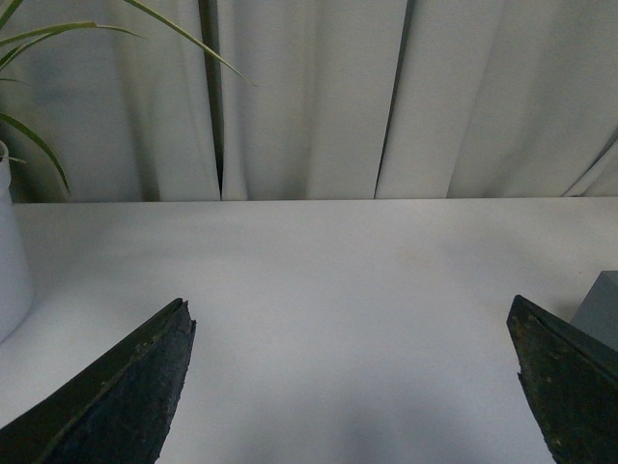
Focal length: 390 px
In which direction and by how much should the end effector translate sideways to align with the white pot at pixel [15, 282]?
left by 25.1 centimeters
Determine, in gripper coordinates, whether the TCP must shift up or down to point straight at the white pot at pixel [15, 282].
down
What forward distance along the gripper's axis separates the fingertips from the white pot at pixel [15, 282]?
roughly 17.5 centimeters
